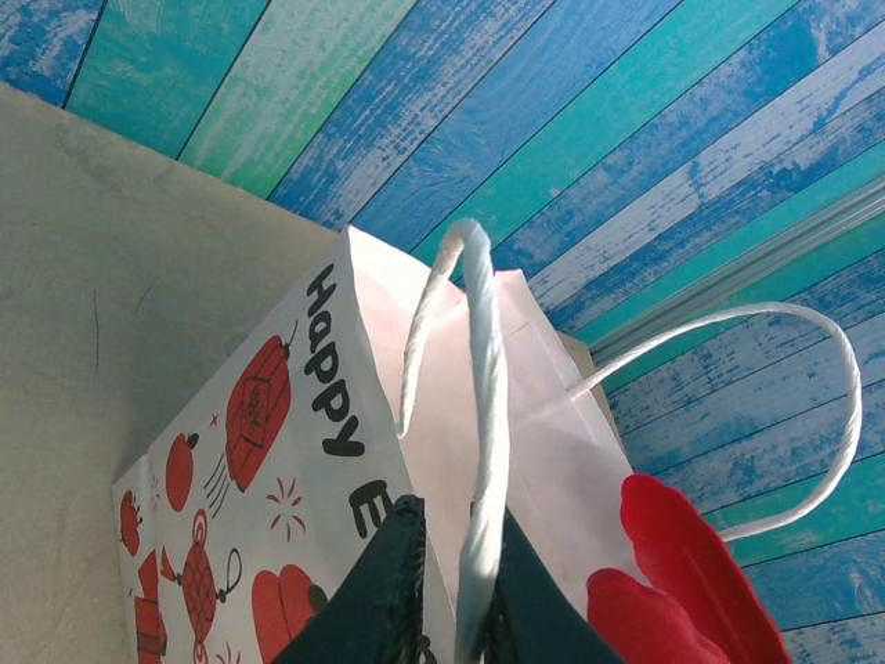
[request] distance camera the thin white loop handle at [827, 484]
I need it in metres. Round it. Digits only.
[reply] 0.18
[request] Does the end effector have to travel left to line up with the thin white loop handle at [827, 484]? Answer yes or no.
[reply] no
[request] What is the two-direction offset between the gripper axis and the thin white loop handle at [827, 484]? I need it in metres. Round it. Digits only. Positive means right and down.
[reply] (0.12, 0.05)
